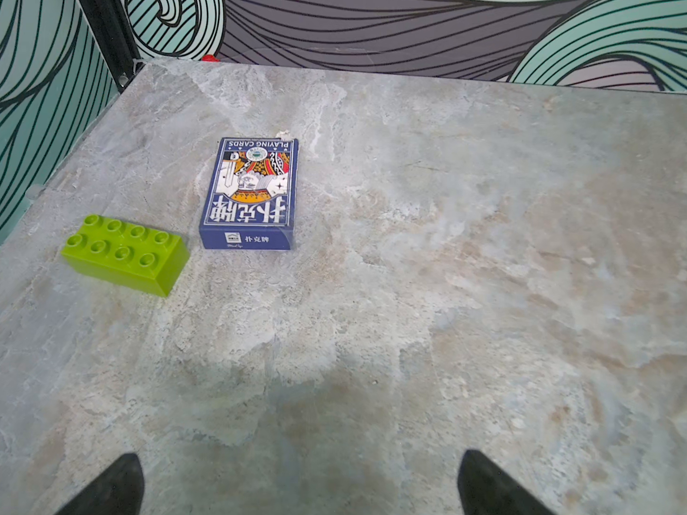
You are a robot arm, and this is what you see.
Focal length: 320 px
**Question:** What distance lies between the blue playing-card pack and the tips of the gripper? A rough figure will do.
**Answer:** 16 centimetres

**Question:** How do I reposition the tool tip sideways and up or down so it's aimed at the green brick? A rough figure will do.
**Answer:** left by 10 centimetres, up by 1 centimetre

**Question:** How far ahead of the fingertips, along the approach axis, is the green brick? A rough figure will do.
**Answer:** 12 centimetres

